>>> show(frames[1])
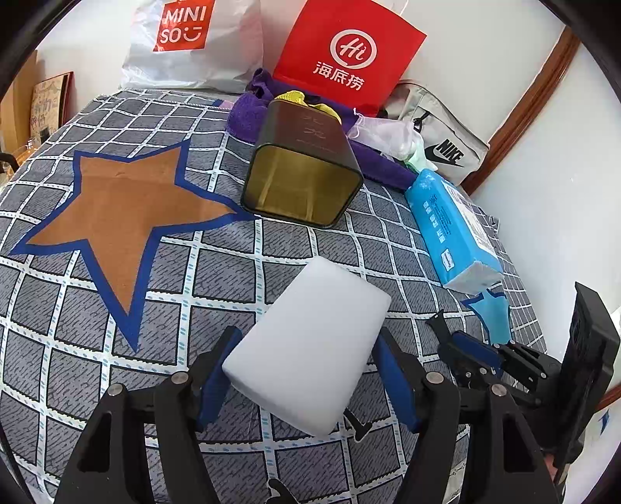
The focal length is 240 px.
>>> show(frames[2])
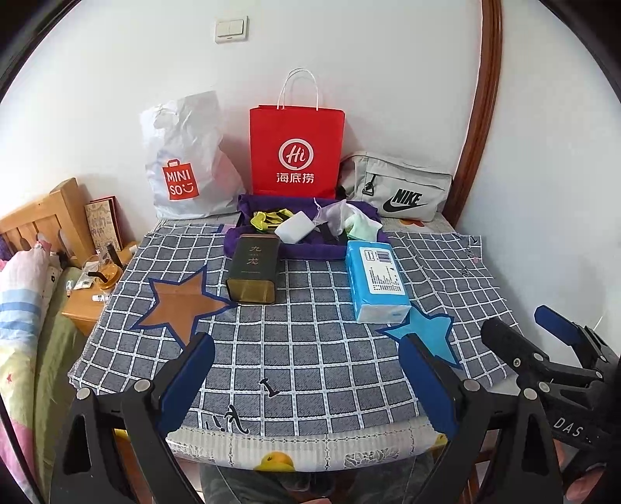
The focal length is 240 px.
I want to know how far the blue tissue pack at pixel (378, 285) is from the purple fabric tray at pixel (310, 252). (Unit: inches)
6.3 inches
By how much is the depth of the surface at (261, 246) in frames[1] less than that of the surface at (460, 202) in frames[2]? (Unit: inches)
23.0 inches
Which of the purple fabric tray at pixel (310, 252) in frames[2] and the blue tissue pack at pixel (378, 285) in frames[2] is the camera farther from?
the purple fabric tray
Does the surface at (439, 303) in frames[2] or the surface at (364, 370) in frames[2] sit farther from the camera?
the surface at (439, 303) in frames[2]
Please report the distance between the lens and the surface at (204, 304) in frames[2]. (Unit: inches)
15.3 inches
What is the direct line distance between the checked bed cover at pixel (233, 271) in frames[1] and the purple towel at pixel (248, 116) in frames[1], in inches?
7.1 inches
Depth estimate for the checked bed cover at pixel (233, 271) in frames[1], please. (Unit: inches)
5.6 inches
